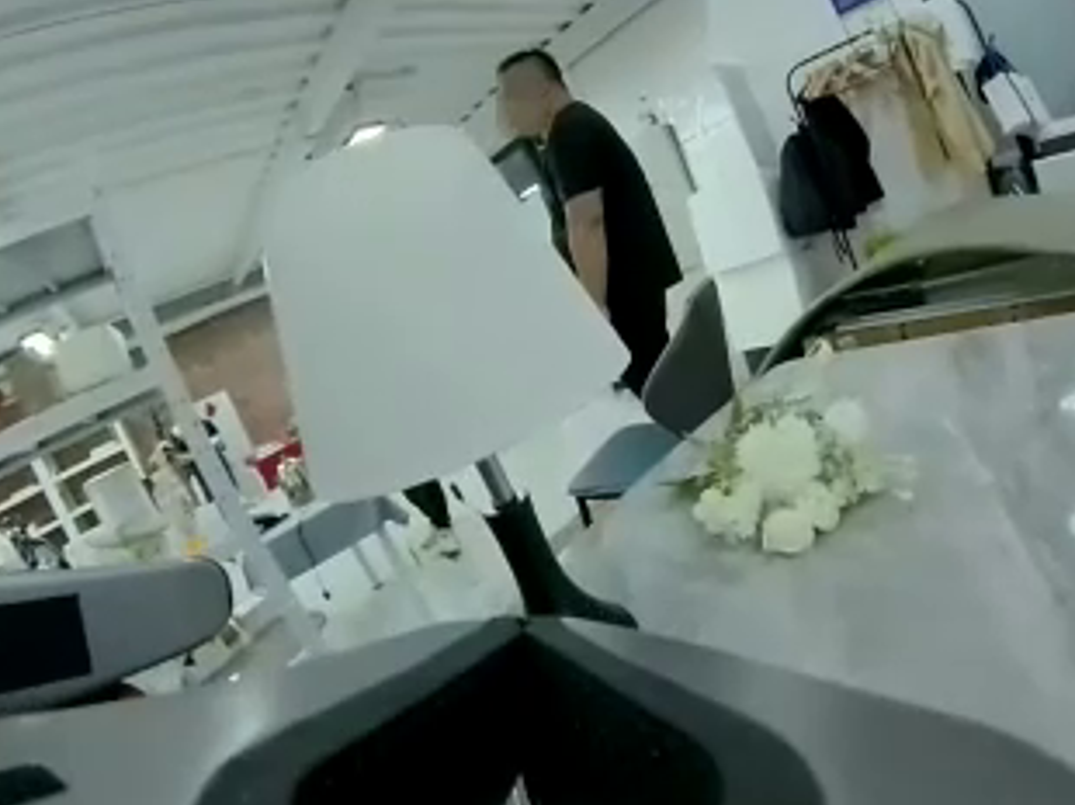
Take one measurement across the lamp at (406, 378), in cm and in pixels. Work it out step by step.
Physical size ≈ 17.5 cm
Edge pixels: (291, 382), (617, 373)
Size in pixels = √((617 - 291)² + (382 - 373)²) = 326 px
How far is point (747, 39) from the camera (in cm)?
263.5
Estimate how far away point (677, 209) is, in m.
3.027
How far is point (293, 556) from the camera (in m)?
1.902
